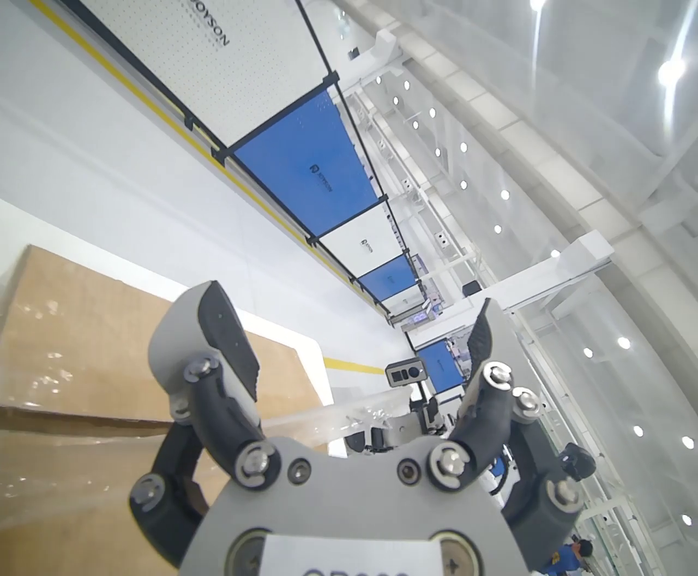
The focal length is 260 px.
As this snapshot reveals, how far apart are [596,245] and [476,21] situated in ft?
21.800

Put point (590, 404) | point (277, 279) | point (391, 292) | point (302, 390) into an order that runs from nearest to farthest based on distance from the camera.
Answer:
point (302, 390) → point (277, 279) → point (391, 292) → point (590, 404)

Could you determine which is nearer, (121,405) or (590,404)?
(121,405)

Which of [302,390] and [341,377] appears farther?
[341,377]

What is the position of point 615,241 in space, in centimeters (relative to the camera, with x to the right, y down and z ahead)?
(580.3, -103.6, 543.5)

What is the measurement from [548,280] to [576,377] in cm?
323.2

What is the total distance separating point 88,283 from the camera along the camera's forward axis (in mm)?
179

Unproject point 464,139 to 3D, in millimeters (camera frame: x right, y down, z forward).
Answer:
(3478, -4731, 8127)

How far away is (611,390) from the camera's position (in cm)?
635.1

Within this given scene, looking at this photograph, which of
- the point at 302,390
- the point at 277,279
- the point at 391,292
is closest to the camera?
the point at 302,390

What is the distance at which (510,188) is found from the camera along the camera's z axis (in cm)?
770.1

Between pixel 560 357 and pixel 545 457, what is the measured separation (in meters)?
9.562

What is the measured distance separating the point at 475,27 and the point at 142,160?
935.3 cm

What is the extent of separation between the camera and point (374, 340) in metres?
4.232

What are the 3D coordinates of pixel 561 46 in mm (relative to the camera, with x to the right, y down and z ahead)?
(4429, -5201, 4954)

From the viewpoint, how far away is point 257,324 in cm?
61.8

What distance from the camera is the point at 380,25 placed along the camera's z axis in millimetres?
7836

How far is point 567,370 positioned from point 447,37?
10.400 meters

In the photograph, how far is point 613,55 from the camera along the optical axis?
4027 mm

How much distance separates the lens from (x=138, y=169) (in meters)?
1.288

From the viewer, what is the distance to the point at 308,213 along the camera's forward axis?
118.67 inches

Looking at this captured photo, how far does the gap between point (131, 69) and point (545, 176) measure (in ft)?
26.556
